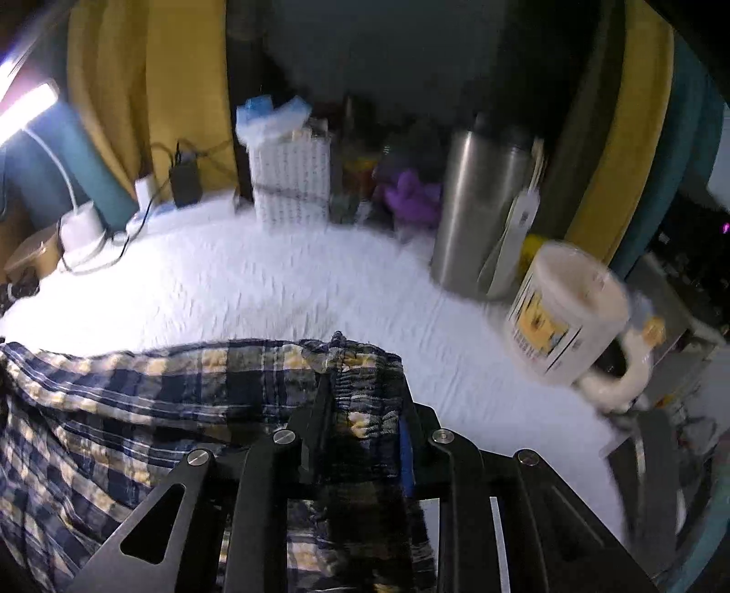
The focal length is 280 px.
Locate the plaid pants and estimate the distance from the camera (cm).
<137, 402>, 11.0 cm

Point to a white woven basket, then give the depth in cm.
<292, 179>, 28.9 cm

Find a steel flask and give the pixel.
<478, 205>

